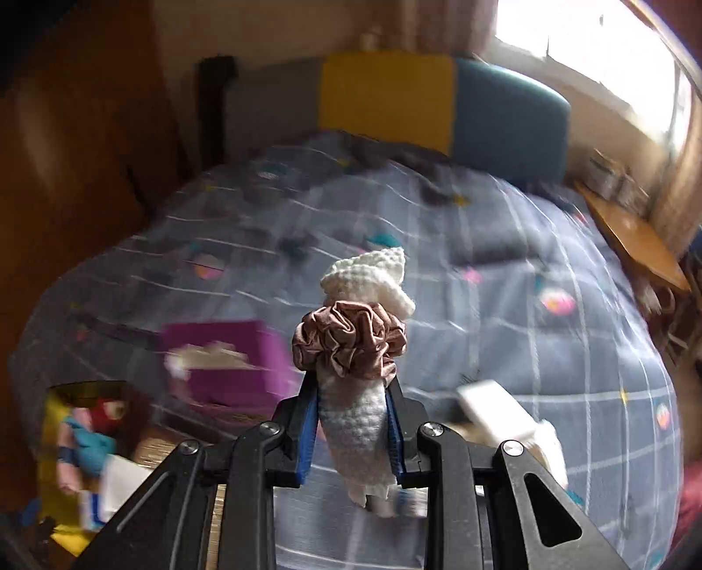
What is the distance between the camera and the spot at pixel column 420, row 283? 419 millimeters
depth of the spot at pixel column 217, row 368 179 millimeters
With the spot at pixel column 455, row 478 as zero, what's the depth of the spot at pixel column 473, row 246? 380 millimeters
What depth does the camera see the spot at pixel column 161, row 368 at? 318 millimeters
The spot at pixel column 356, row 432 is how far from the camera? 93 millimeters
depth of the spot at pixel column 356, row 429 93 millimeters
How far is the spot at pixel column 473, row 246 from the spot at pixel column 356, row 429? 431 millimeters
